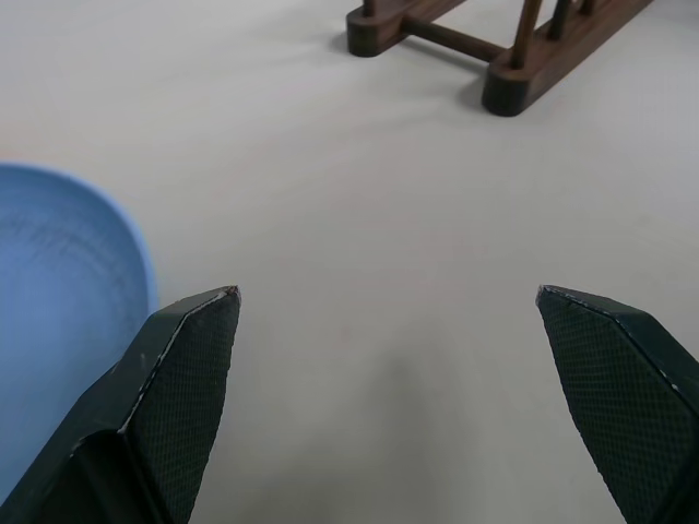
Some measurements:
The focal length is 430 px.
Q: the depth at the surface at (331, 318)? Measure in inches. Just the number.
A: 5.6
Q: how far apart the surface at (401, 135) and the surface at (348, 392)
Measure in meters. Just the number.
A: 0.130
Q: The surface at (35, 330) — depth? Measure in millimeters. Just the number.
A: 141
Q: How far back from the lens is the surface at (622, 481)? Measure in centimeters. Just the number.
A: 7.1
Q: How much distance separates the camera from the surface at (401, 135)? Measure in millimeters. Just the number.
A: 206
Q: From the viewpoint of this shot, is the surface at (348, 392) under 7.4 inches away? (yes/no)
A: Yes
